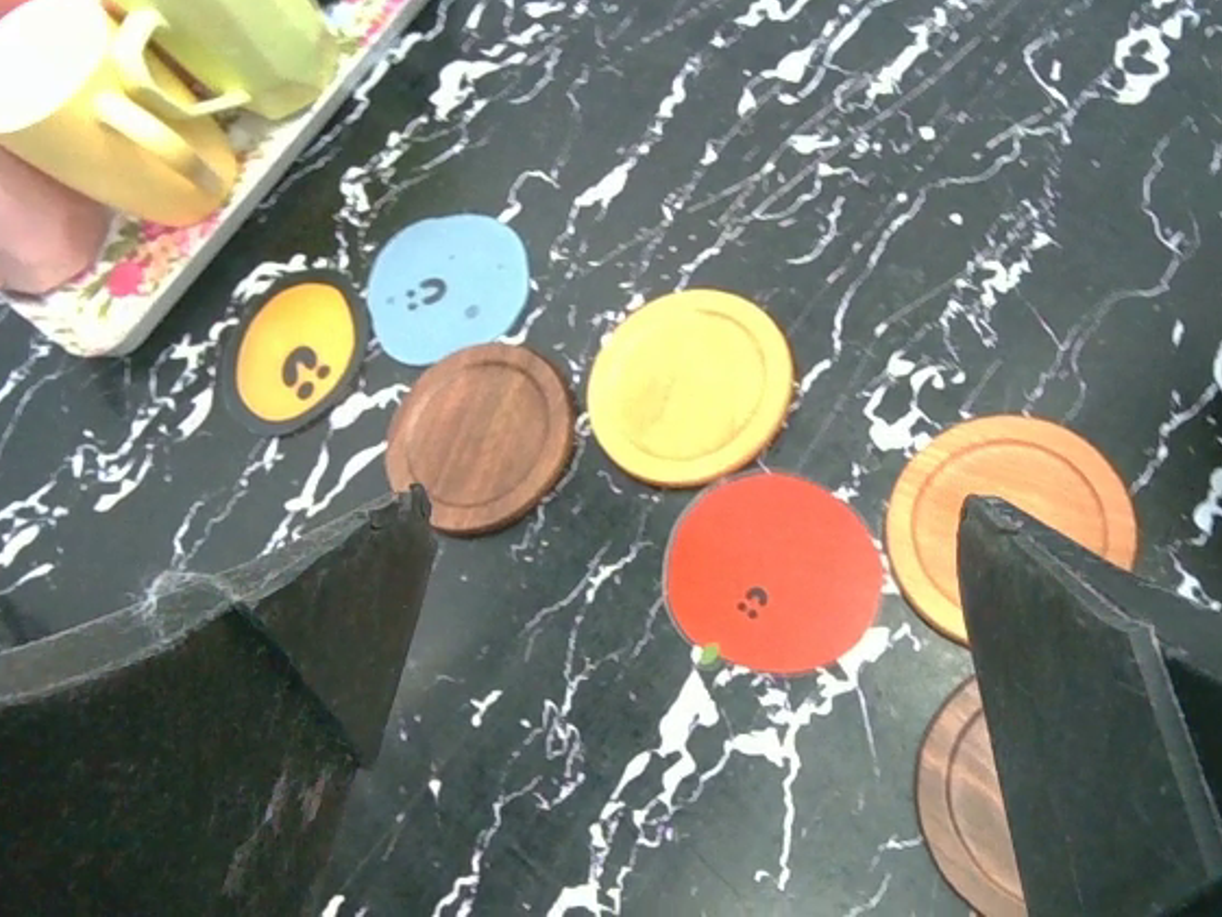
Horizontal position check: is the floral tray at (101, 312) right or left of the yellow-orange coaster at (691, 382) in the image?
left
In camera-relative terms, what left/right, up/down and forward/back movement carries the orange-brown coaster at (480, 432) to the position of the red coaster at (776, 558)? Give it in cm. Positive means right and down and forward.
(+12.9, +4.8, -5.0)
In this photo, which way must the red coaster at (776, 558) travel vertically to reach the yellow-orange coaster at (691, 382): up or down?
up
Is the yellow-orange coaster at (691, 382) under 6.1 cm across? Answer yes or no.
no
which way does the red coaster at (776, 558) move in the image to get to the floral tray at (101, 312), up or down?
up
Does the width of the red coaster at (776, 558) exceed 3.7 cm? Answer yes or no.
yes
